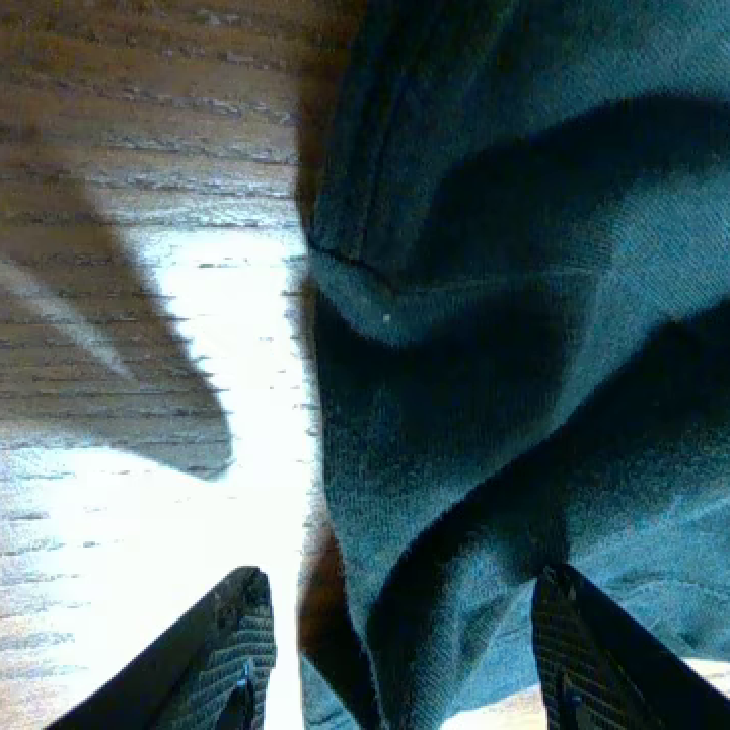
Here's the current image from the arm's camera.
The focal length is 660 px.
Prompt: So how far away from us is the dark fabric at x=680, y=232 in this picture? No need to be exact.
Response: 10 cm

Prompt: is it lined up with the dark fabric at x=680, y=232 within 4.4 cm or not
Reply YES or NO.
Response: NO

